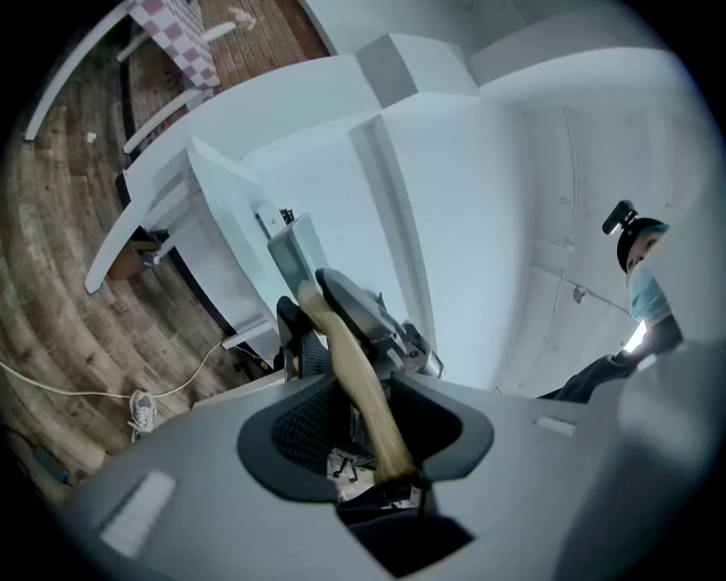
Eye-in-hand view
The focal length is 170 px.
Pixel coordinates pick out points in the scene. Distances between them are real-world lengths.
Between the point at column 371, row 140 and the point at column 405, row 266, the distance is 87 centimeters.
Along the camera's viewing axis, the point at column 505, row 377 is 279 centimeters out.
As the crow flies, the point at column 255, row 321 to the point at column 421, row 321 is 136 centimeters.
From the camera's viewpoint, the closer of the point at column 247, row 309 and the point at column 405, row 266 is the point at column 247, row 309.
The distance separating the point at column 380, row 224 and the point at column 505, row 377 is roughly 409 centimeters.
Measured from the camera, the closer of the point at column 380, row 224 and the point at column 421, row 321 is the point at column 380, row 224.
